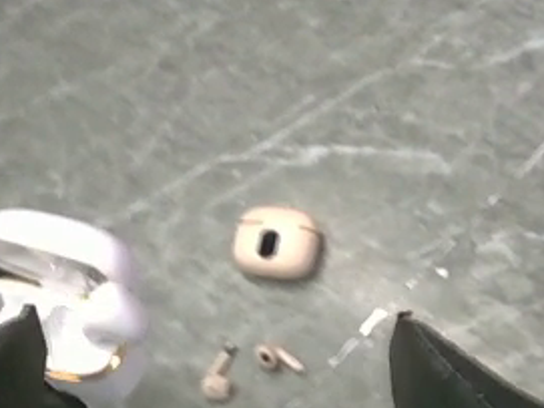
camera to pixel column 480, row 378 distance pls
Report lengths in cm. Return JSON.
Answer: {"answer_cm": 11.0}
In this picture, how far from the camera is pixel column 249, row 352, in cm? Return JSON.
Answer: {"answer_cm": 49.1}
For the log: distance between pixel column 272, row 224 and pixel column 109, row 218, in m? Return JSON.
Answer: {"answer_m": 0.134}
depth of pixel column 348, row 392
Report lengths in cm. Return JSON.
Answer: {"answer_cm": 46.4}
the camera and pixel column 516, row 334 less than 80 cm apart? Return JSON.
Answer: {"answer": true}
